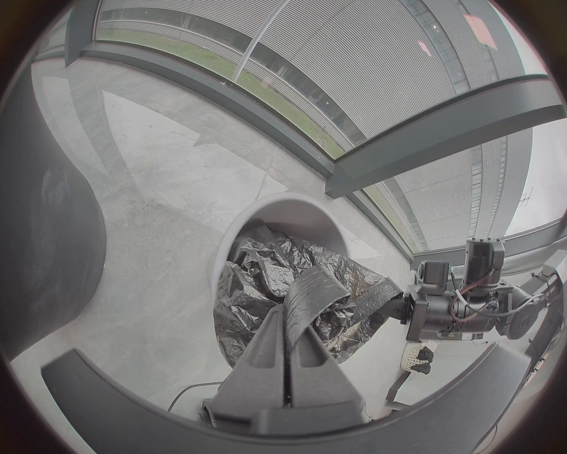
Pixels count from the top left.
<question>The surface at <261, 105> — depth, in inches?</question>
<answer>18.6</answer>
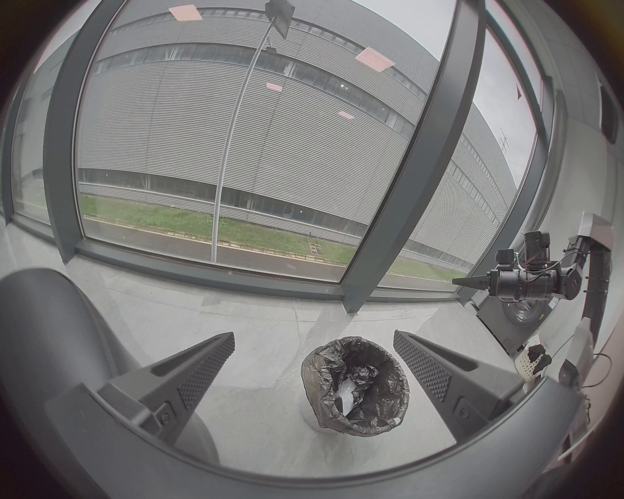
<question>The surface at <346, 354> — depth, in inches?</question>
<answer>15.1</answer>
